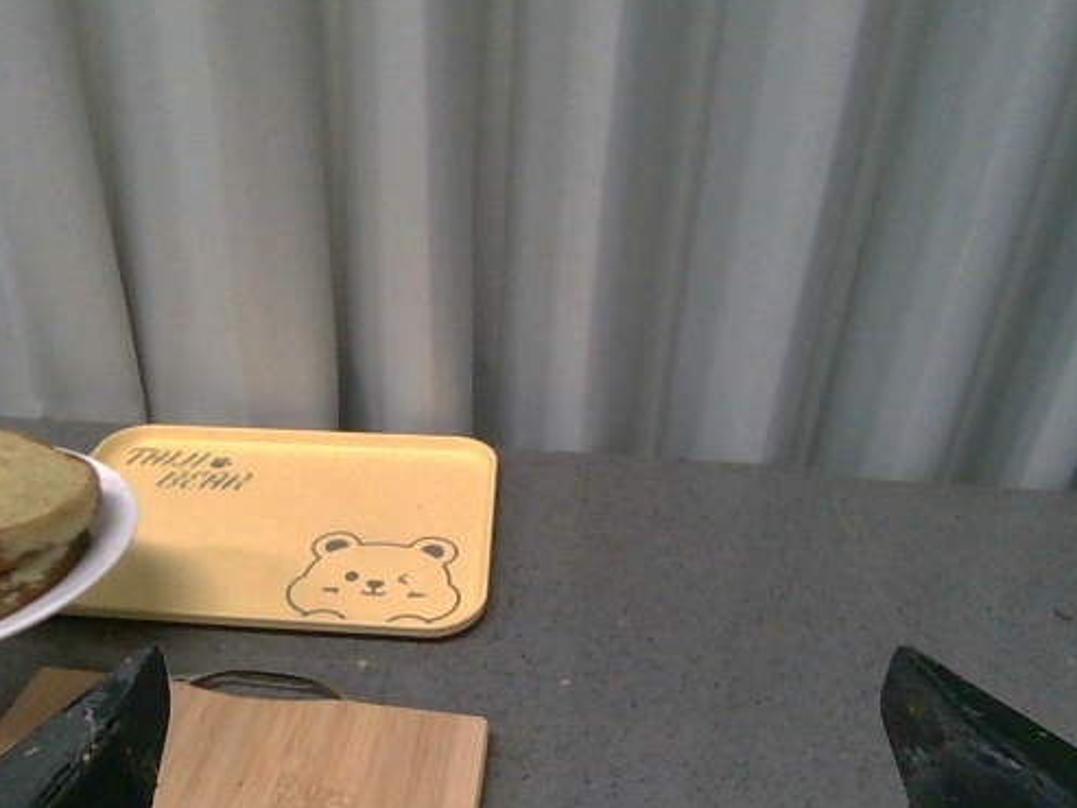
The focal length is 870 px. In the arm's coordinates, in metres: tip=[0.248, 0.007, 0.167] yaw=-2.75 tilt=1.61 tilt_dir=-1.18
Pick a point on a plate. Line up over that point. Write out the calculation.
Plate: pixel (97, 562)
Going straight down, the gripper lands: below the image
Gap right in the image ≈ -0.174 m
Gap up in the image ≈ 0.265 m
Image right, in the arm's axes = (cos(yaw), sin(yaw)) = (cos(-2.75), sin(-2.75)) = (-0.924, -0.382)
Image up, in the arm's axes = (-sin(yaw), cos(yaw)) = (0.382, -0.924)
Move = gap right × image right + gap up × image up = -0.174 × (-0.924, -0.382) + 0.265 × (0.382, -0.924) = (0.262, -0.178) m
New position = tip + move = (0.248, 0.007) + (0.262, -0.178) = (0.510, -0.171) m
Length of the move = √(0.262² + (-0.178)²) = 0.317 m
Lined up to begin with (within 0.02 m)? 0.317 ≥ 0.02, so no
